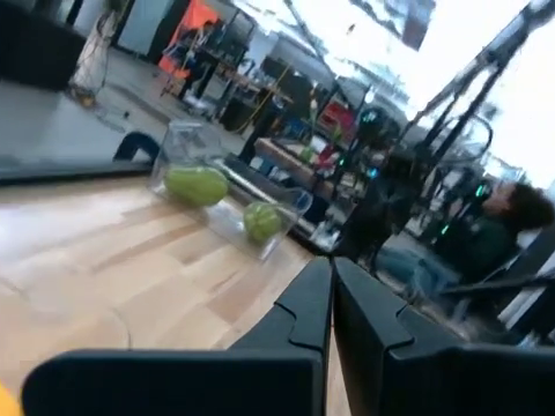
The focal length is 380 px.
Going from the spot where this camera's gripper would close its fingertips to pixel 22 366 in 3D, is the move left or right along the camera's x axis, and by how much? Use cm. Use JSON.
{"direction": "left", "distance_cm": 18.7}

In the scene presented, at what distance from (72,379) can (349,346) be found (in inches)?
2.32

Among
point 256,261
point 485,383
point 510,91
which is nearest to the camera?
point 485,383

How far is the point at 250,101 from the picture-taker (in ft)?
15.877

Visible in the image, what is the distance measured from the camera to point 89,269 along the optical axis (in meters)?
0.375

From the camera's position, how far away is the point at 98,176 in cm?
54.2

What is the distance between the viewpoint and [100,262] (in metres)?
0.392

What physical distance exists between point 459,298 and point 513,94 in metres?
3.835

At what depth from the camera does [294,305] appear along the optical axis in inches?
2.89

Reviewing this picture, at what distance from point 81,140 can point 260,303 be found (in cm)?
303.7

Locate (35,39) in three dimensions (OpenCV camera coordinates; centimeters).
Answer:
(-194.9, -135.7, 312.3)

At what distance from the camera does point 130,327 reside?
1.107ft

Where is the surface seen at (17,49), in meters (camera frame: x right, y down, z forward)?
(-2.036, -1.250, 3.051)

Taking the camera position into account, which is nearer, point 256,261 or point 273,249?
point 256,261

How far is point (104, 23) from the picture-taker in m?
4.016

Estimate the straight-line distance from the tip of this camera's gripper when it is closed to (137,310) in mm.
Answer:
302

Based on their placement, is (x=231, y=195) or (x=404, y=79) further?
(x=404, y=79)

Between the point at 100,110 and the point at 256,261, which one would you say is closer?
the point at 256,261

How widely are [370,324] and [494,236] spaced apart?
7.136 feet

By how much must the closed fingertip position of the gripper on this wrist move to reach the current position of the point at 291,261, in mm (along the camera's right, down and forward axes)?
(10, 77, 567)

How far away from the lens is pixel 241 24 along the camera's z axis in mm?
4761

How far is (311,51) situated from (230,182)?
13.887 ft

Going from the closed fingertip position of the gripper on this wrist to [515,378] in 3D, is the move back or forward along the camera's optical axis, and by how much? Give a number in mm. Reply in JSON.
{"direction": "back", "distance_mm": 75}

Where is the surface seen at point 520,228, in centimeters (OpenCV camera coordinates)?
(129.6, 10.8, 190.5)

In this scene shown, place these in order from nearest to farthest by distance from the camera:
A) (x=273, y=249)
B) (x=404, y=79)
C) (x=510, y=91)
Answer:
(x=273, y=249)
(x=510, y=91)
(x=404, y=79)

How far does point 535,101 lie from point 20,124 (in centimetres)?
449.4

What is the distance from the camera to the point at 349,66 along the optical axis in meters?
4.506
